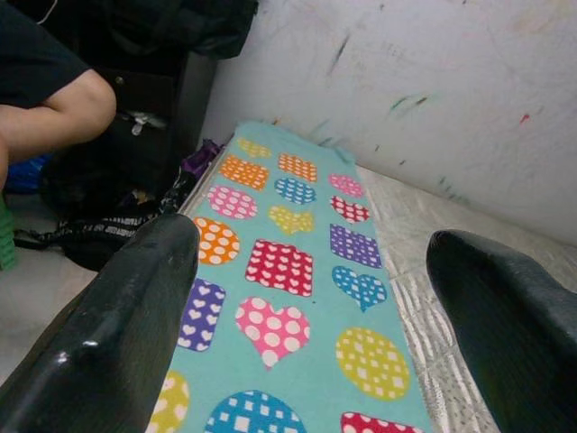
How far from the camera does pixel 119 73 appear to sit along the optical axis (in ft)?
3.139

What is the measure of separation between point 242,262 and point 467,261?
624 millimetres

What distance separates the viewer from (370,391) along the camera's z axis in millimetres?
549

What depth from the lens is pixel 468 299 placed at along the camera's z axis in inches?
3.23

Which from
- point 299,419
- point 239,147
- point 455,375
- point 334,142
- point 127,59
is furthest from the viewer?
point 334,142

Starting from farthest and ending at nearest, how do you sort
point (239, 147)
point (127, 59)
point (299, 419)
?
point (239, 147), point (127, 59), point (299, 419)

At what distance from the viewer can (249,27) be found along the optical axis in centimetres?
100.3

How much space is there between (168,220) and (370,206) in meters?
1.063

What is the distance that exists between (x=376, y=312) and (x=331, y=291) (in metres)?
0.095

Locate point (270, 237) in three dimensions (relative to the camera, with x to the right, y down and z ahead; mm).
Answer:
(-46, 44, 786)

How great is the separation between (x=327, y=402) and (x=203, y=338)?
194mm

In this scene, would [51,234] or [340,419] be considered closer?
[340,419]

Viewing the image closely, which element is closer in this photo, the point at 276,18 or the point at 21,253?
the point at 21,253

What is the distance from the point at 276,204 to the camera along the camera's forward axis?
0.909 m

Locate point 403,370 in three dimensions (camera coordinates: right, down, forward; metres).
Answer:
(0.182, 0.251, 0.605)

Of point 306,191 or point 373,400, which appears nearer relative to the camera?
point 373,400

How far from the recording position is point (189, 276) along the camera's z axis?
0.094 m

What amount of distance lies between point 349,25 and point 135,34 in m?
0.678

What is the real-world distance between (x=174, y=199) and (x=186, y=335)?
0.583 m

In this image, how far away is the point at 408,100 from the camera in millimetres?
1316

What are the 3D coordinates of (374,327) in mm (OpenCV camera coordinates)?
(149, 201, 668)

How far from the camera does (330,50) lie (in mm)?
1253

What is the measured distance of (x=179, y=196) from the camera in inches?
40.85
